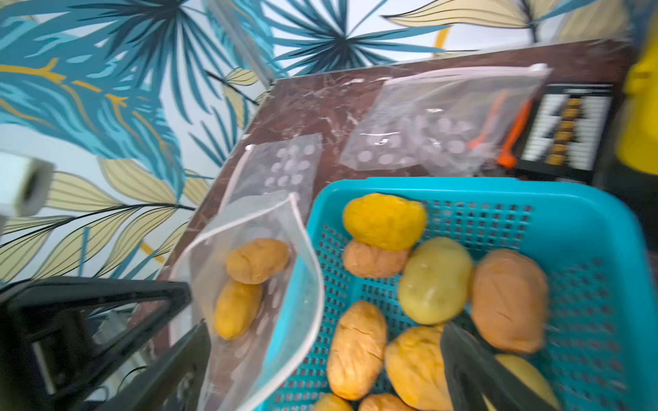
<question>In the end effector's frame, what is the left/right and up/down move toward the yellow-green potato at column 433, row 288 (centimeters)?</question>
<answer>The gripper should go 11.1 centimeters right and 9.2 centimeters down.</answer>
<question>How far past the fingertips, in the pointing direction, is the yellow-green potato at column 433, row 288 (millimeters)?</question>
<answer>Close to 113 millimeters.</answer>
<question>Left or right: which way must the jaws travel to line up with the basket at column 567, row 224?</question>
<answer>Right, that's it.</answer>
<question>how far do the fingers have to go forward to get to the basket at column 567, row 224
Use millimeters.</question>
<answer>The basket at column 567, row 224: 104 millimeters.</answer>
